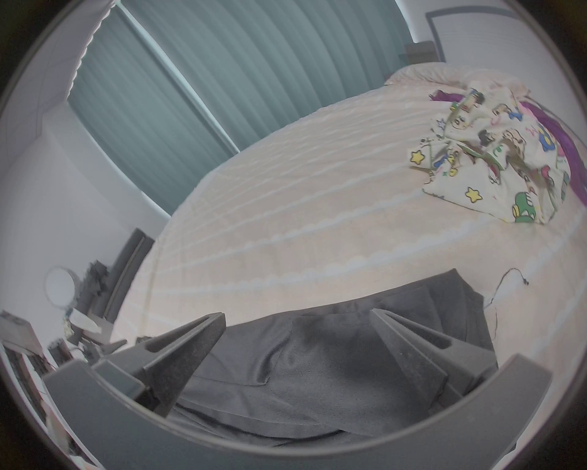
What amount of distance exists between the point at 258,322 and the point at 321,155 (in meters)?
0.384

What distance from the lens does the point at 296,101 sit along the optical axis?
1017 millimetres

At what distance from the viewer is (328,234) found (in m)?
0.218

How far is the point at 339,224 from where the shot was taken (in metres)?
0.219

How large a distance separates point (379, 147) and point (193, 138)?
64.31 inches

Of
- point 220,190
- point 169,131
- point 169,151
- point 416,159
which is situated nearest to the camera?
point 416,159

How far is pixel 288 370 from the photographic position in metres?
0.124

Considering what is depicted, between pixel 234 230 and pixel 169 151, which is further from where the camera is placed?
pixel 169 151

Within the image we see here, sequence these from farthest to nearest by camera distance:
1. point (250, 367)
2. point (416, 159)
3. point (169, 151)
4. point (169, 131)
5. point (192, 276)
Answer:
point (169, 151) → point (169, 131) → point (192, 276) → point (416, 159) → point (250, 367)

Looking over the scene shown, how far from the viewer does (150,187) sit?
159.2 centimetres

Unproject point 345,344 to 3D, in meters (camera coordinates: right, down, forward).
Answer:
(0.046, 0.096, 0.119)

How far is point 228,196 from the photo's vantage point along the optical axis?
20.34 inches

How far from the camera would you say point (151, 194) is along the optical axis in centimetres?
167.9

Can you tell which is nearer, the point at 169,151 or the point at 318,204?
the point at 318,204

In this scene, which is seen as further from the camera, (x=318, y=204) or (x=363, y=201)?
(x=318, y=204)

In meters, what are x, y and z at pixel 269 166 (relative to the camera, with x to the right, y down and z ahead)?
(-0.081, -0.230, 0.508)

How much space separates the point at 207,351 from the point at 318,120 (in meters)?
0.842

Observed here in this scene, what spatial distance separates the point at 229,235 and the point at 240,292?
0.162 meters

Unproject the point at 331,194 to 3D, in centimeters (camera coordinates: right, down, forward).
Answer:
(6.7, -7.1, 26.7)

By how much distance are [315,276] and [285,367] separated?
10.5 centimetres

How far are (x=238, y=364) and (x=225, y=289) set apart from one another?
0.407ft

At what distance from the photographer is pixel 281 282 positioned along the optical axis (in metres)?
0.206

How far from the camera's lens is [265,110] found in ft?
3.517
